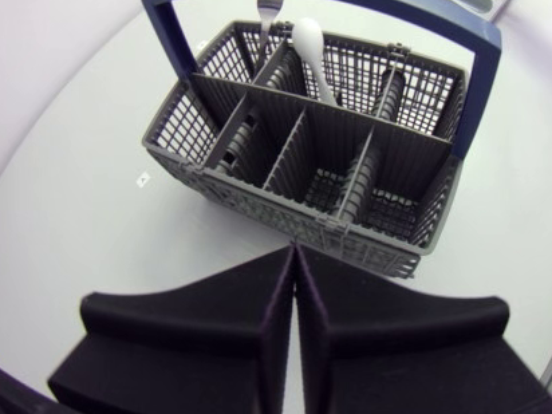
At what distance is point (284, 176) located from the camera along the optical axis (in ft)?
0.715

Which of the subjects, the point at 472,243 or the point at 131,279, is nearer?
the point at 472,243

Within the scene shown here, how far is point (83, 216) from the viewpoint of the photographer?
1.176 feet

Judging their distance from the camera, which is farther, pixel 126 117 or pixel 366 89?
pixel 126 117

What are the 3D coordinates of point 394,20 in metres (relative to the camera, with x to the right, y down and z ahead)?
(0.174, -0.272, 0.362)

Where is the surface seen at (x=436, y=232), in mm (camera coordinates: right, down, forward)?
(90, 16, 155)

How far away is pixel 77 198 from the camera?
37.2cm

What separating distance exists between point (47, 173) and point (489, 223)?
0.626m

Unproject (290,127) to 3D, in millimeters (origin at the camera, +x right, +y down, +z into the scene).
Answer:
(11, -64, 241)

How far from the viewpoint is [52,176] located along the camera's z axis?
1.317 ft

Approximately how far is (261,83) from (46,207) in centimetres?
39.9

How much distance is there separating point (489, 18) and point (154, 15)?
438mm

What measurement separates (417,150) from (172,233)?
0.257 metres

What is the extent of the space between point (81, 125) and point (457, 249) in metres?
0.560

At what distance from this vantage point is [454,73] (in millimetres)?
187

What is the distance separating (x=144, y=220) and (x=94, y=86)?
31.5cm

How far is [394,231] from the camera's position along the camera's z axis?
262 millimetres

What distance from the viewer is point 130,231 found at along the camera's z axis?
333 millimetres

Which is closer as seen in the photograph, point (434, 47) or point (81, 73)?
point (434, 47)

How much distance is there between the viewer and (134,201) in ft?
1.134

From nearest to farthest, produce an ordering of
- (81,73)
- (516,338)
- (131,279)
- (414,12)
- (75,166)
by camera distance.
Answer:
(414,12) → (516,338) → (131,279) → (75,166) → (81,73)

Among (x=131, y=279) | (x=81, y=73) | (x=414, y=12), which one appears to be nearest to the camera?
(x=414, y=12)

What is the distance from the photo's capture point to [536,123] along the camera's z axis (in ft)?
0.871
